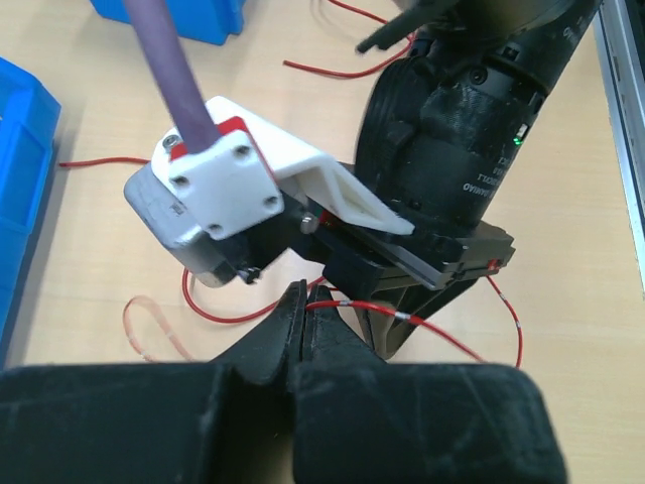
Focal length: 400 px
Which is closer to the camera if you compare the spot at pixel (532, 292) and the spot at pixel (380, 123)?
The spot at pixel (380, 123).
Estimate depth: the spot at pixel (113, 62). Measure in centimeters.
About 36.0 cm.
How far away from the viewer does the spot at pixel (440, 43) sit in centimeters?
About 14.0 cm.
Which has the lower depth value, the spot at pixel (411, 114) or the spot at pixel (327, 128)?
The spot at pixel (411, 114).
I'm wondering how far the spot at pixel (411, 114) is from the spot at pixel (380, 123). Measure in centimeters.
About 1.4 cm.
